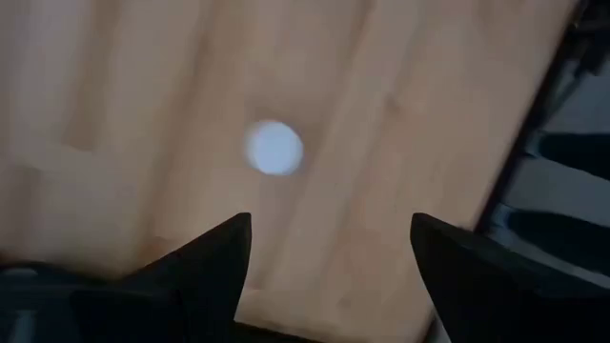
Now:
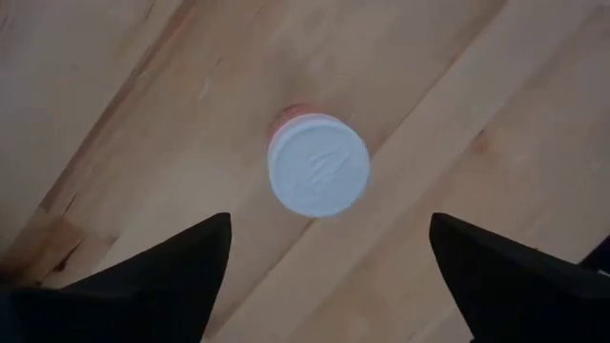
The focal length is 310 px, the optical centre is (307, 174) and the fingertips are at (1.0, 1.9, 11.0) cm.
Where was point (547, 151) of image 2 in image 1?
[441, 96]
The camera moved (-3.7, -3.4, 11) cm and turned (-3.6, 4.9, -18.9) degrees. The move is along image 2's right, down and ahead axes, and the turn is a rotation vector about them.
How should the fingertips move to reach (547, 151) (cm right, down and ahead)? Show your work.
Same point in image 1: (441, 96)
Lens distortion: small
Without the rotation = (441, 96) rotated by (3.6, -4.9, 18.9) degrees = (433, 121)
Shift in x = 433 - 547 = -114 px
Pixels from centre = 433 - 307 = 126 px
Depth = (focal length * move right - pixels from centre * move ahead) / shift = (310 * (-3.7) - 126 * 11) / (-114) = (-1147 - 1386) / (-114) = -2533 / (-114) = 22.2 cm
Right of the camera ≈ 17.5 cm
Down from the camera ≈ -1.7 cm
From the fingertips = (right, down, depth) - fingertips = (17.5, -1.7, 22.2) - (1.0, 1.9, 11.0) = (16.5, -3.6, 11.2) cm
If I closed now, would that point be between the fingertips? no
